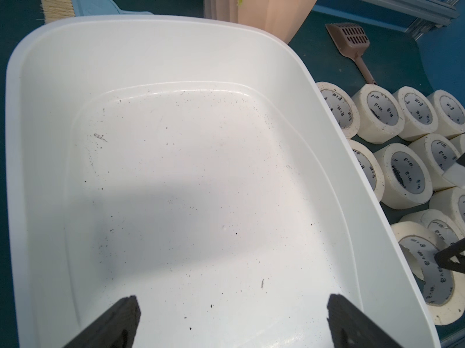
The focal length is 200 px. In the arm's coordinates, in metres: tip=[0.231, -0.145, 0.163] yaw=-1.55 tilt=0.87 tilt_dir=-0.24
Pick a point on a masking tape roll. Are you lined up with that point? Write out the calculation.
Masking tape roll: at (444, 290)
Where the gripper would land if it went straight down: (199, 273)
Gap right in the picture ≈ 0.371 m
Gap up in the picture ≈ -0.031 m
Picture right, in the arm's axes = (cos(yaw), sin(yaw)) = (cos(-1.55), sin(-1.55)) = (0.021, -1.000)
Picture up, in the arm's axes = (-sin(yaw), cos(yaw)) = (1.000, 0.021)
Move = gap right × picture right + gap up × picture up = 0.371 × (0.021, -1.000) + (-0.031) × (1.000, 0.021) = (-0.023, -0.372) m
Target = tip + move = (0.231, -0.145) + (-0.023, -0.372) = (0.208, -0.517) m
Length of the move = √((-0.023)² + (-0.372)²) = 0.373 m
Lined up (within 0.02 m)? 0.373 ≥ 0.02, so no
